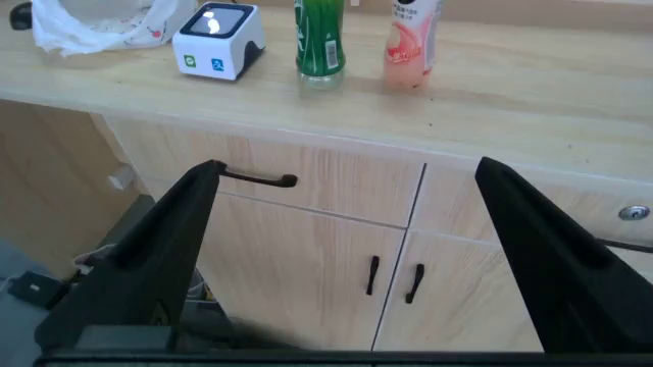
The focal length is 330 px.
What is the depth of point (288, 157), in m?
0.442
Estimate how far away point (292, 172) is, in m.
0.462
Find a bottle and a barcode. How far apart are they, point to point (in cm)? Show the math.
Bottle: pixel (409, 61), depth ≈ 43.5 cm
Barcode: pixel (332, 45), depth ≈ 43.0 cm
Difference across the image ≈ 10.4 cm
Depth difference = 43.5 − 43.0 = 0.5 cm
Total distance = √(difference across the image² + depth difference²) = √(10.4² + 0.5²) = 10.4 cm
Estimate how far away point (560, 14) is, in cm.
61.3
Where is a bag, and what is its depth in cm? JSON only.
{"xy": [80, 25], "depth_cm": 60.0}
